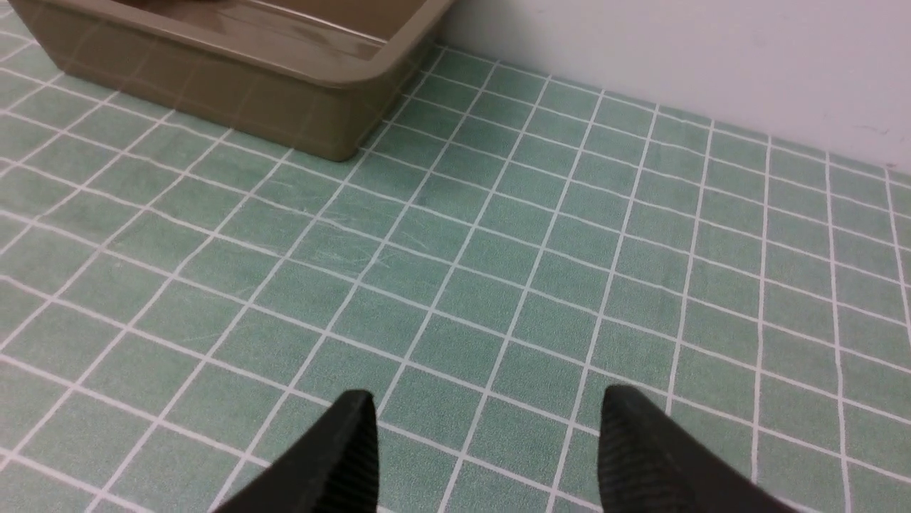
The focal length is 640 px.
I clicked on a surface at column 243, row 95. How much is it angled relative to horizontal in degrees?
74
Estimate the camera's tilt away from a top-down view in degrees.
44
